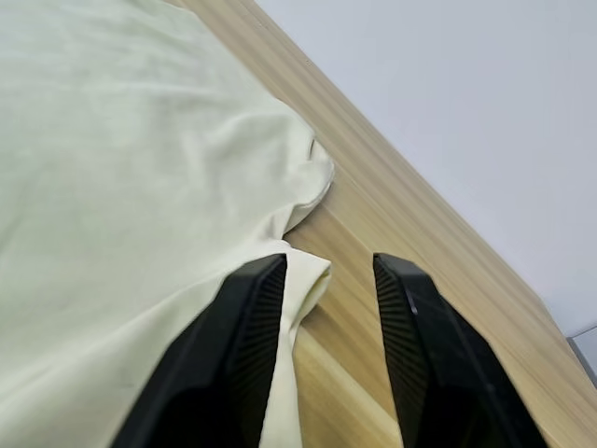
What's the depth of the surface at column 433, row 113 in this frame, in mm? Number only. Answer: 534
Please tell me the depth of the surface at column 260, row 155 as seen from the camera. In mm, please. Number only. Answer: 256
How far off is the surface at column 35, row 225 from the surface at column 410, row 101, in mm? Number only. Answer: 586
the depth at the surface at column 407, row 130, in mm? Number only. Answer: 561
